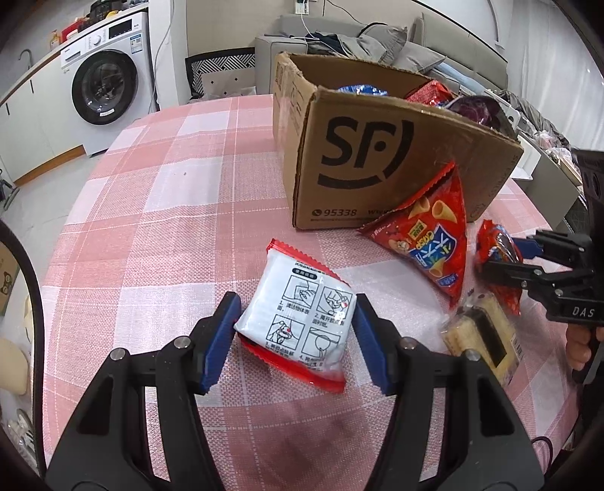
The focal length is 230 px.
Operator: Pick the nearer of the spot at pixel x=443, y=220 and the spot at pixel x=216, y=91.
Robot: The spot at pixel x=443, y=220 is closer.
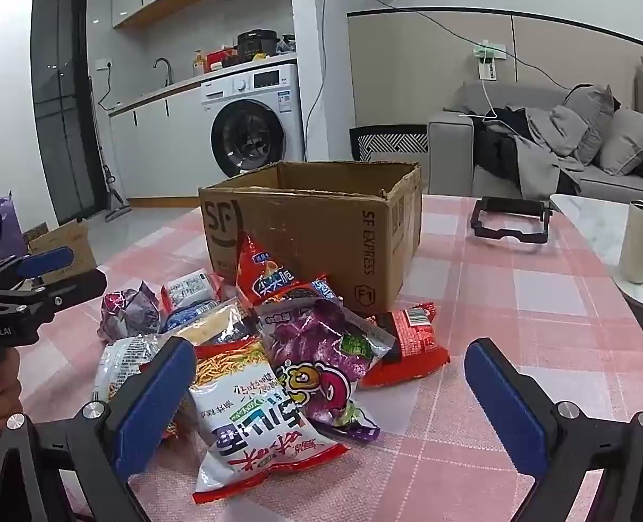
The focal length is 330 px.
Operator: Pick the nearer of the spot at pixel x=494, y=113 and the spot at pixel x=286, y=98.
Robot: The spot at pixel x=494, y=113 is closer.
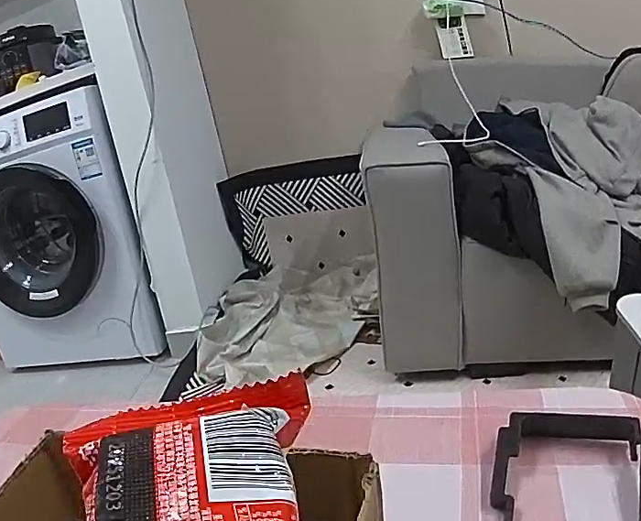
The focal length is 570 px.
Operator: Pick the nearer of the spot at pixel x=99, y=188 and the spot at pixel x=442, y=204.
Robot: The spot at pixel x=442, y=204 is closer.
